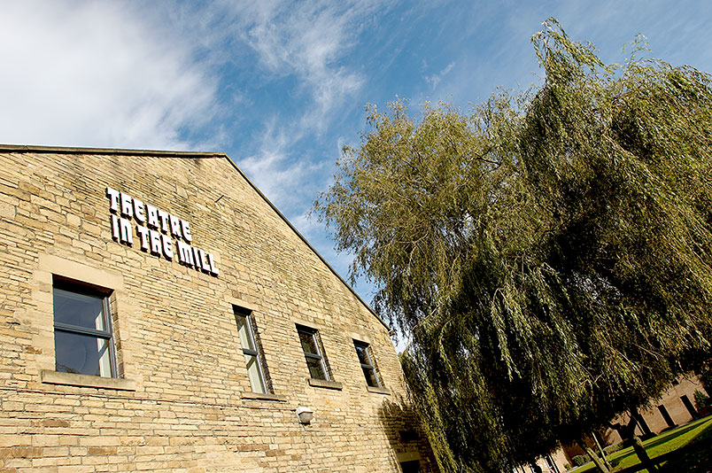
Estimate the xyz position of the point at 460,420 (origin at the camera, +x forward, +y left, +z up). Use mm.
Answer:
(9125, -2100, -3677)

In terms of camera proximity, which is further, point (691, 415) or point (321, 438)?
point (691, 415)

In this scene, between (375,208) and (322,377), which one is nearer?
(322,377)

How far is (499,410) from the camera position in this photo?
8906 millimetres

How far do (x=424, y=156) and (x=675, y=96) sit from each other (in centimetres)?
549

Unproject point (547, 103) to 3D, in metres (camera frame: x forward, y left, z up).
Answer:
(8.52, -3.58, 2.49)

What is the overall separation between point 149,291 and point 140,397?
1.61 m

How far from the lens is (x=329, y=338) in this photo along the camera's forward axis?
10.3 m

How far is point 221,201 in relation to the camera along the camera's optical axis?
9.62 m

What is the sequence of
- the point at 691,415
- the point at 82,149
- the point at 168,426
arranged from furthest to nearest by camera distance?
1. the point at 691,415
2. the point at 82,149
3. the point at 168,426

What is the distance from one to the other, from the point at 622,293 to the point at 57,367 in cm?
837

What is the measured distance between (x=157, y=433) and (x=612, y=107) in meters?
8.52

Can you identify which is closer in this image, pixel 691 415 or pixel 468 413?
pixel 468 413

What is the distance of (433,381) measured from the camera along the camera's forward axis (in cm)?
953

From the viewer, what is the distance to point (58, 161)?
6.50m

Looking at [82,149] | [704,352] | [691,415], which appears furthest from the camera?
[691,415]

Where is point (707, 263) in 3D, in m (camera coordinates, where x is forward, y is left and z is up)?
(6.93, -5.34, -0.41)

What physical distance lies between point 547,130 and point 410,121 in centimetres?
535

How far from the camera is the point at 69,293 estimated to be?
228 inches

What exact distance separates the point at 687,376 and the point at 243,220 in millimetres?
10540

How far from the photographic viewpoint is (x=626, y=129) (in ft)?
25.1

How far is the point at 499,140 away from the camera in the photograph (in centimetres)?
947

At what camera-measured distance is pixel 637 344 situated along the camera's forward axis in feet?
24.9
